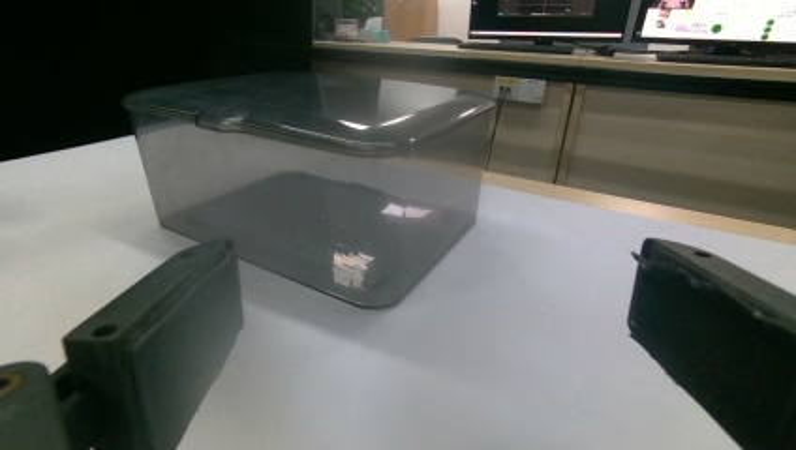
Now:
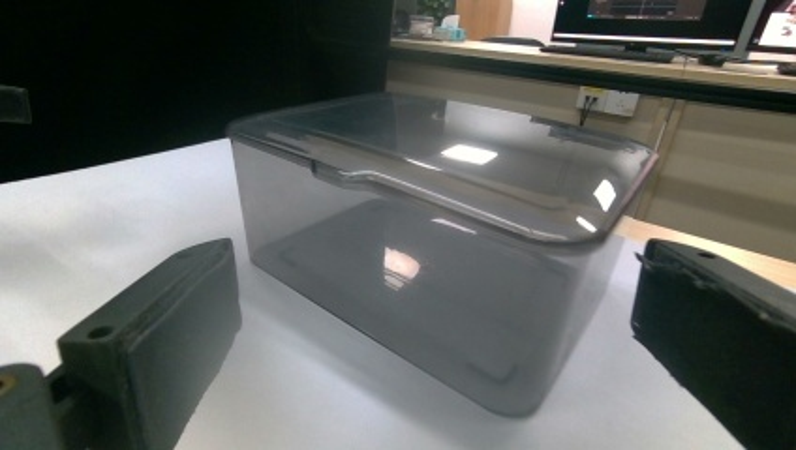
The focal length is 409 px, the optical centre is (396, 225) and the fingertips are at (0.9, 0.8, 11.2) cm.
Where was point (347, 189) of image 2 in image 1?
[225, 132]
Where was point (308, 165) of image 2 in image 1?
[193, 121]
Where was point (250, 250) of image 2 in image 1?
[159, 216]
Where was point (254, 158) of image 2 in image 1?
[149, 124]
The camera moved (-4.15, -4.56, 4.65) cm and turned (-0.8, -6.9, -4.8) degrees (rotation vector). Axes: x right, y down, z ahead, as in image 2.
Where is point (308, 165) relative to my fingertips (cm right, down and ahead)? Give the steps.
Same point in image 1: (193, 121)
Lens distortion: small
With the camera's turn undone = (193, 121) rotated by (0.8, 6.9, 4.8) degrees = (260, 106)
Disparity in y = 106 - 165 = -59 px
Pixels from centre = 106 - 225 = -119 px
Depth = (focal length * move down - pixels from centre * move ahead) / disparity = (409 * (-4.56) - (-119) * 4.65) / (-59) = (-1865.04 - (-553.35)) / (-59) = -1311.69 / (-59) = 22.2 cm
Right of the camera = (x - centre x) * depth / focal length = (308 - 396) * 22.2 / 409 = -4.8 cm
Down from the camera = (y - centre y) * depth / focal length = (165 - 225) * 22.2 / 409 = -3.3 cm
From the fingertips = (right, down, depth) - fingertips = (-4.8, -3.3, 22.2) - (0.9, 0.8, 11.2) = (-5.7, -4.1, 11.0) cm
Between the fingers? no
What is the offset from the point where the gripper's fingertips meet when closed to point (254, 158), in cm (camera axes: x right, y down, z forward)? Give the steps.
Same point in image 1: (149, 124)
Lens distortion: small
With the camera's turn undone = (149, 124) rotated by (0.8, 6.9, 4.8) degrees = (220, 107)
Disparity in y = 107 - 158 = -51 px
Pixels from centre = 107 - 225 = -118 px
Depth = (focal length * move down - pixels from centre * move ahead) / disparity = (409 * (-4.56) - (-118) * 4.65) / (-51) = (-1865.04 - (-548.7)) / (-51) = -1316.34 / (-51) = 25.8 cm
Right of the camera = (x - centre x) * depth / focal length = (254 - 396) * 25.8 / 409 = -9.0 cm
Down from the camera = (y - centre y) * depth / focal length = (158 - 225) * 25.8 / 409 = -4.2 cm
From the fingertips = (right, down, depth) - fingertips = (-9.0, -4.2, 25.8) - (0.9, 0.8, 11.2) = (-9.9, -5.0, 14.6) cm
Between the fingers? no
